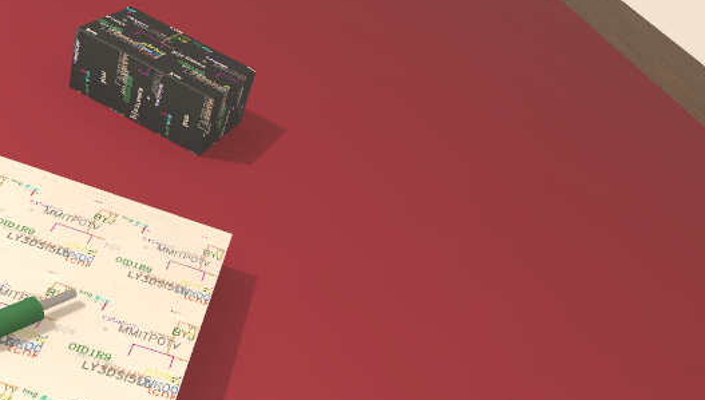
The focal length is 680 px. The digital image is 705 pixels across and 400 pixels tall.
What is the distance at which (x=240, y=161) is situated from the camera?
47.1 centimetres

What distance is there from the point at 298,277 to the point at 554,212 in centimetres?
27.0

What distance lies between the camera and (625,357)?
1.490 ft

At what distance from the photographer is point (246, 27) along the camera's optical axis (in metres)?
0.645

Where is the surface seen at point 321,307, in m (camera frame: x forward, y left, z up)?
(0.387, 0.018, -0.061)

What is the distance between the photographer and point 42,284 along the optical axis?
294mm

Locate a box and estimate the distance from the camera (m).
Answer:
(159, 78), 0.439 m

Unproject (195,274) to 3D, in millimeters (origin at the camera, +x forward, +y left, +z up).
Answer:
(332, 77, -37)

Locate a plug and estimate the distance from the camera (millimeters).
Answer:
(11, 319), 262 millimeters

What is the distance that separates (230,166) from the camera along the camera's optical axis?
0.462 m

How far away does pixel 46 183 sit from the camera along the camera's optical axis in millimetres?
344

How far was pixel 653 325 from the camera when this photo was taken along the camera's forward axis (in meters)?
0.497

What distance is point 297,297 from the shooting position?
0.385m
